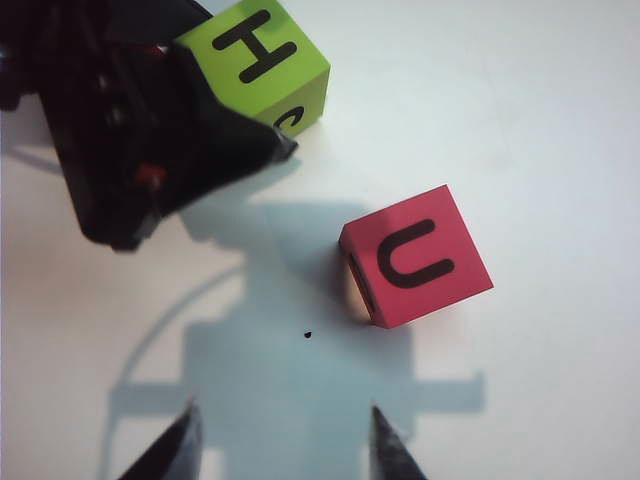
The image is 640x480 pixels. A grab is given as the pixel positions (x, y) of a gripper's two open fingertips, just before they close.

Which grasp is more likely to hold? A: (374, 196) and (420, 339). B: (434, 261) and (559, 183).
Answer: A

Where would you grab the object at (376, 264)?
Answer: [[323, 289], [479, 226]]

